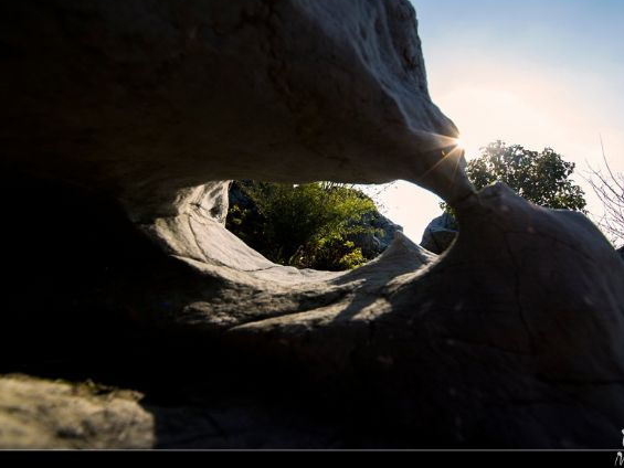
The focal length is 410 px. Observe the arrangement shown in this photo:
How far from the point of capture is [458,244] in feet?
8.64

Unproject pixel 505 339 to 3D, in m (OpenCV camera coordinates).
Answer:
(1.00, 0.55, 2.09)

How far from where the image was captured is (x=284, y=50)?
188 cm

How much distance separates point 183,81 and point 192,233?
7.13ft

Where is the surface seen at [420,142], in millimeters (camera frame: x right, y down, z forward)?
(680, -572, 2530)

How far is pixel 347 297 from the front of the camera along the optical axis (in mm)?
2922

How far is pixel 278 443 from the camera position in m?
1.90

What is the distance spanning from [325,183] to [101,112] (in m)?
7.34

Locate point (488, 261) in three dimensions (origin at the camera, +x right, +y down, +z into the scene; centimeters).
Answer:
(105, 16, 241)

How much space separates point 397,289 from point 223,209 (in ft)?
10.3

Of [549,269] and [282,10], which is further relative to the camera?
[549,269]

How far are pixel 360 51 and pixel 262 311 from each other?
5.80 feet

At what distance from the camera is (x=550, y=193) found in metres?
11.8

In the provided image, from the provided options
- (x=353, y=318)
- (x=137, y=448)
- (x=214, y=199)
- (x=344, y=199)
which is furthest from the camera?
(x=344, y=199)

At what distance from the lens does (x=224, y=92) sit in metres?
2.03

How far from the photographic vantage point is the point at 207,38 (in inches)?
68.8

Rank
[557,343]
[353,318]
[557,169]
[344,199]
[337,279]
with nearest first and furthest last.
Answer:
1. [557,343]
2. [353,318]
3. [337,279]
4. [344,199]
5. [557,169]

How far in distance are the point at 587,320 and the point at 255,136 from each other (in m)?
2.08

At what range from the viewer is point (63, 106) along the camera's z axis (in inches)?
81.8

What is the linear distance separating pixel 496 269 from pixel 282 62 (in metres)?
1.65

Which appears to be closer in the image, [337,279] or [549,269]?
[549,269]

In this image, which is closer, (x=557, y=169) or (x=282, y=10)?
(x=282, y=10)

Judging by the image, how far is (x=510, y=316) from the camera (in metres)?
2.16
